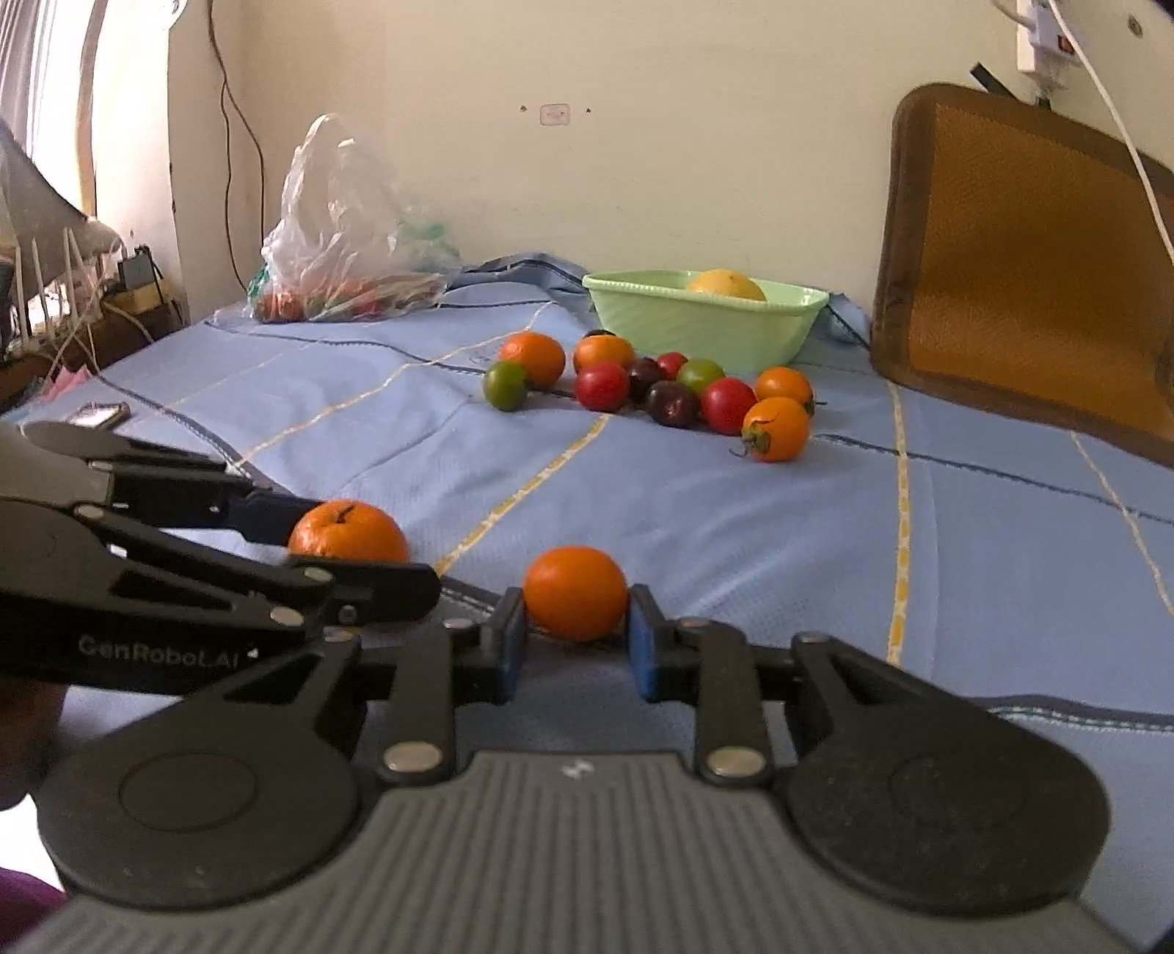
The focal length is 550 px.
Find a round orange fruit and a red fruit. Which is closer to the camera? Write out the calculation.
Round orange fruit: at (577, 591), depth: about 12.7 cm
Red fruit: at (601, 385), depth: about 28.4 cm
Depths: 12.7 < 28.4
Answer: round orange fruit
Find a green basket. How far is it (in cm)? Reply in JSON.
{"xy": [650, 310], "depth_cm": 36.2}
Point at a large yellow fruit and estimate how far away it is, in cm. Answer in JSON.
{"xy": [731, 282], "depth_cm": 34.3}
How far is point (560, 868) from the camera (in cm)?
4.0
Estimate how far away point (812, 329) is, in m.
0.472
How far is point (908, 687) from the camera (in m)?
0.064
